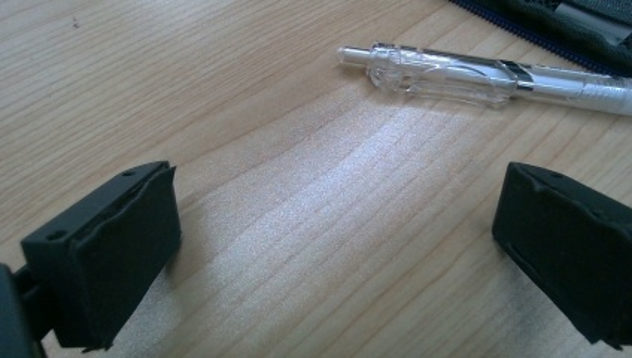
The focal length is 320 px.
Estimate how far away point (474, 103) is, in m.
0.116
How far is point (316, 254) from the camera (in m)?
0.095
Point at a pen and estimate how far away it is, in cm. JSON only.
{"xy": [424, 72], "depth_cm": 11.2}
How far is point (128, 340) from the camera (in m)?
0.086
